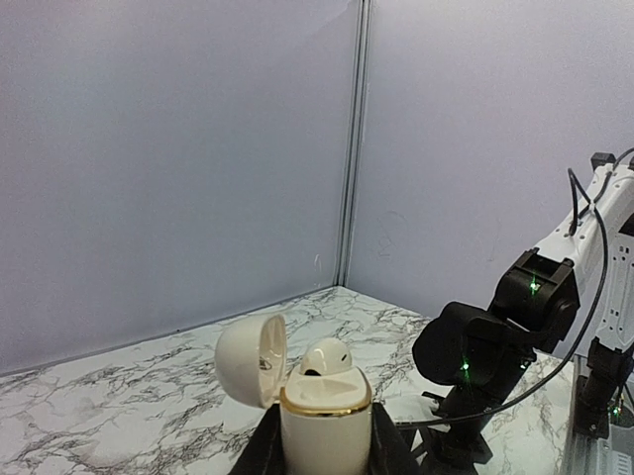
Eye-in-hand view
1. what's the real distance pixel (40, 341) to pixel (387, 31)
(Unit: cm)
115.5 centimetres.
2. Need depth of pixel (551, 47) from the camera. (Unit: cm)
56.7 centimetres.
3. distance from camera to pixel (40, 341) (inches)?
17.2 inches.
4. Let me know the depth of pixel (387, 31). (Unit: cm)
85.1 centimetres.
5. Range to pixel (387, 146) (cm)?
91.6 centimetres.
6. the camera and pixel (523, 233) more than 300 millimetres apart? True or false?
True.
